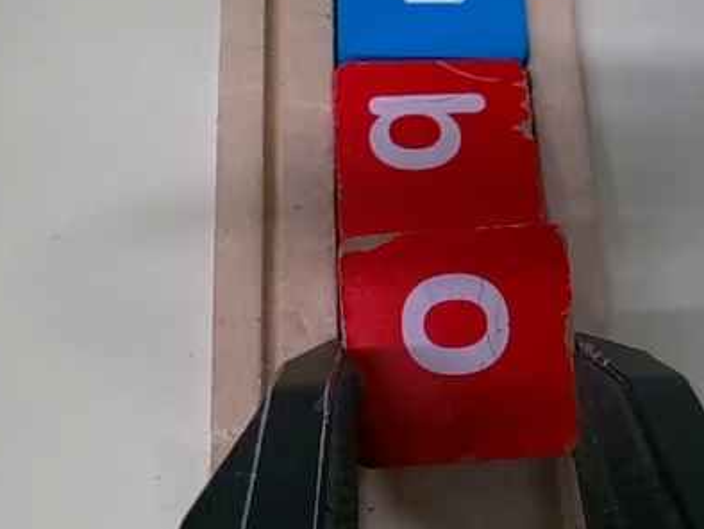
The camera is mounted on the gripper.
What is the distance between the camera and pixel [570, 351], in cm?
9.0 centimetres, roughly.
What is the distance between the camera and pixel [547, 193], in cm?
The depth is 13.0 centimetres.
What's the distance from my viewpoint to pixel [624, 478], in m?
It's 0.071 metres away.
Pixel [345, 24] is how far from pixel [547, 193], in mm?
Close to 48 millimetres.
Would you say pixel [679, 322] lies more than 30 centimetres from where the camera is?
no
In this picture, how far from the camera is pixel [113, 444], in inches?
Depth: 5.0 inches.
